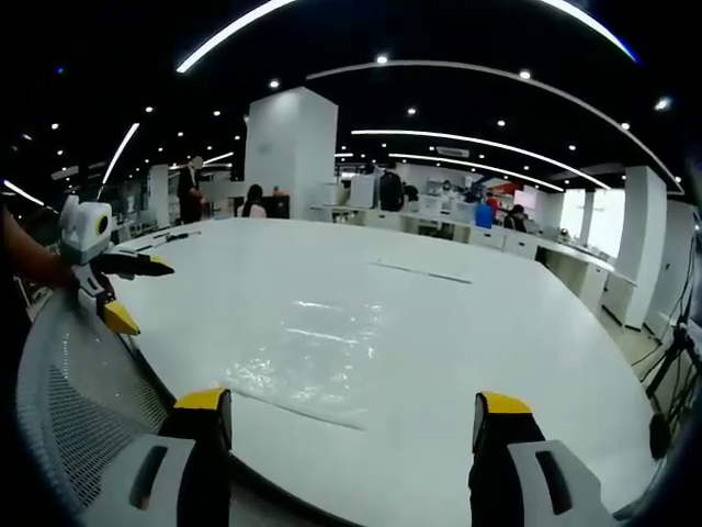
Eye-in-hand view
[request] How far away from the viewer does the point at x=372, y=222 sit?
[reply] 2.441 m
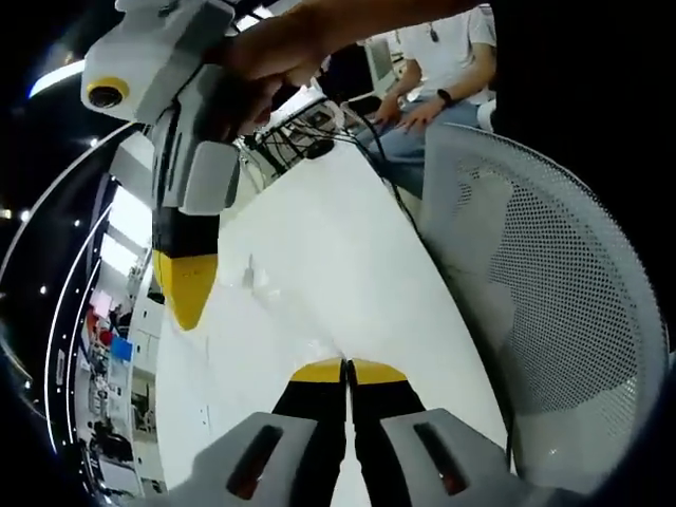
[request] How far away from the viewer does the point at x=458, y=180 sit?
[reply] 0.210 m
